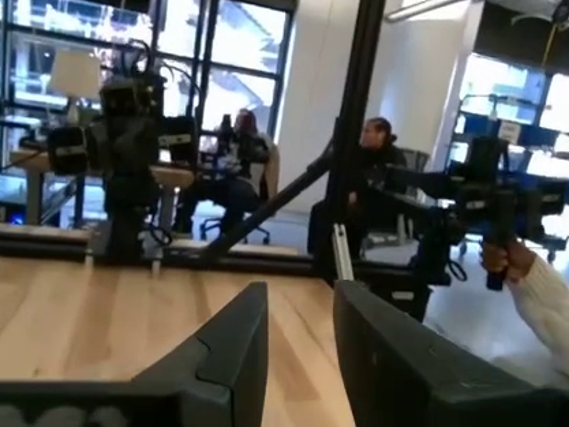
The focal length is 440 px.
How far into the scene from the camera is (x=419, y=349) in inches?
2.76

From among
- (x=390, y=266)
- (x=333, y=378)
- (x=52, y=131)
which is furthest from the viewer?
(x=390, y=266)

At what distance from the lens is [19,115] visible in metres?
3.910

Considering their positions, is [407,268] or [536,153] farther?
[536,153]

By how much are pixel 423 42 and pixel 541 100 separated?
1535mm

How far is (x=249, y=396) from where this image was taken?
6.8 centimetres

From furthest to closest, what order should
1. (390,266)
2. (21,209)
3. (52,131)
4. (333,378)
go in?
(21,209) → (390,266) → (52,131) → (333,378)

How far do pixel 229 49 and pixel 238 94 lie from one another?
0.460 m

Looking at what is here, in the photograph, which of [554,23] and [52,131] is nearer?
[52,131]

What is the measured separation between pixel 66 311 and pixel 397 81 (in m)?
4.895

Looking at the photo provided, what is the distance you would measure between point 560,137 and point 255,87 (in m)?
3.334

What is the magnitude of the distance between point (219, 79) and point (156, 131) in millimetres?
4157

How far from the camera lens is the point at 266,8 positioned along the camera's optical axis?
4529 millimetres

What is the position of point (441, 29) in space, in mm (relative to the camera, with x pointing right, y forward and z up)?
(1635, 4720, 1925)

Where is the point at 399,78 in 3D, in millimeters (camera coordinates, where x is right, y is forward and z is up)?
(1245, 4915, 1474)

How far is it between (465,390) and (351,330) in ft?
0.115

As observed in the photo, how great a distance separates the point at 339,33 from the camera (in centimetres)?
459.9

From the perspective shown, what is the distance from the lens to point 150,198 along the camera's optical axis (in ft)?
2.323

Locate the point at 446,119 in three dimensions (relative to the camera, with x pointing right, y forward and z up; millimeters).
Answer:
(1729, 4817, 1004)

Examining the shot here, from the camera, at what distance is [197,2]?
4.118 metres

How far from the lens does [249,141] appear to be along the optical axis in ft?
7.792

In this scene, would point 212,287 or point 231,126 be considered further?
point 231,126

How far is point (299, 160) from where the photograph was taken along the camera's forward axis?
4.675 m
